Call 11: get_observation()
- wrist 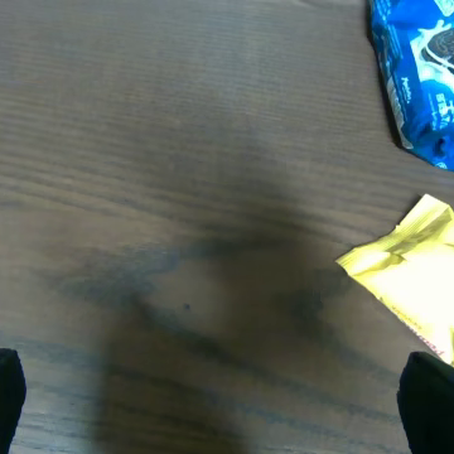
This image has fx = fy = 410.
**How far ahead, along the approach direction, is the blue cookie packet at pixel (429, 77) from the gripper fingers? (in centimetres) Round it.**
16 centimeters along the approach axis.

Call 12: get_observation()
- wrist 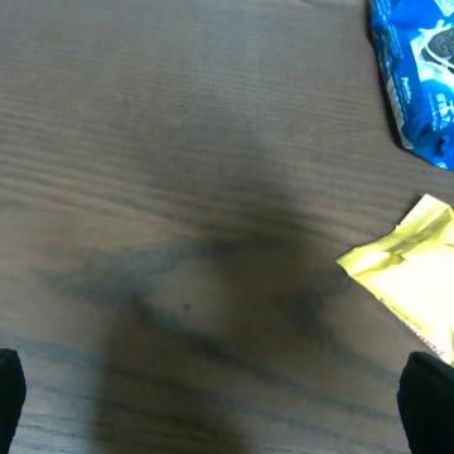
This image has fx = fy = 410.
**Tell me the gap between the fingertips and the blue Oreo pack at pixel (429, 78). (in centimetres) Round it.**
Roughly 20 centimeters.

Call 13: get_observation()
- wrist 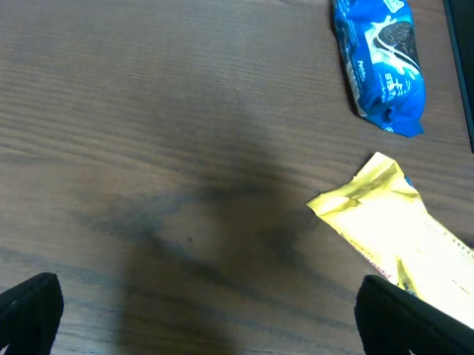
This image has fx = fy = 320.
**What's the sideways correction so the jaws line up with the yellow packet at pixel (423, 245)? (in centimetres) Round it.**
12 centimeters right, more or less.

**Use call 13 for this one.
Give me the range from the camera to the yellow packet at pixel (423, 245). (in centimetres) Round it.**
About 17 centimeters from the camera.

